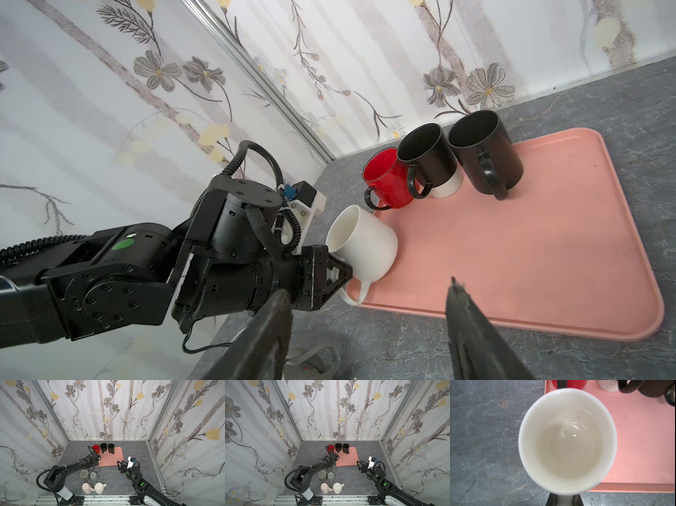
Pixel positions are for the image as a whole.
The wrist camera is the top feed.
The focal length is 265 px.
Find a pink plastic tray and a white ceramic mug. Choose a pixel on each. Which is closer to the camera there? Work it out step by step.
Pink plastic tray: at (550, 252), depth ≈ 30.7 cm
White ceramic mug: at (362, 249), depth ≈ 39.1 cm
Depths: 30.7 < 39.1
Closer to the camera: pink plastic tray
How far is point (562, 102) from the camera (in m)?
0.465
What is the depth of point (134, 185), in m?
0.619
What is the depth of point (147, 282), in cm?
22.1
